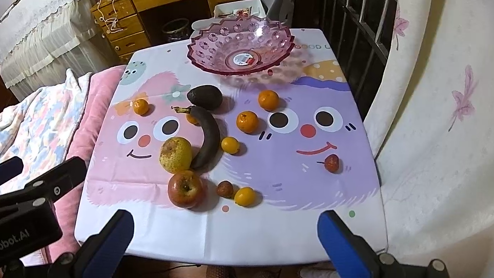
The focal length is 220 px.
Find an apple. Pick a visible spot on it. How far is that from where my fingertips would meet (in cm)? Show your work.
Where the fingertips would meet: pixel (227, 207), depth ≈ 12.9 cm
Apple: pixel (186, 191), depth ≈ 35.8 cm
Ahead = object depth − fingertip depth = 35.8 − 12.9 = 22.9 cm
Right of the fingertips ≈ -6.8 cm
Down from the fingertips ≈ 3.7 cm
Straight-line distance = √(ahead² + right² + down²) = √(22.9² + (-6.8)² + 3.7²) = 24.2 cm
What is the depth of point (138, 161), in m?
0.462
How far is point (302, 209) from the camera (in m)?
0.352
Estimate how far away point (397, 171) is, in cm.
28.5
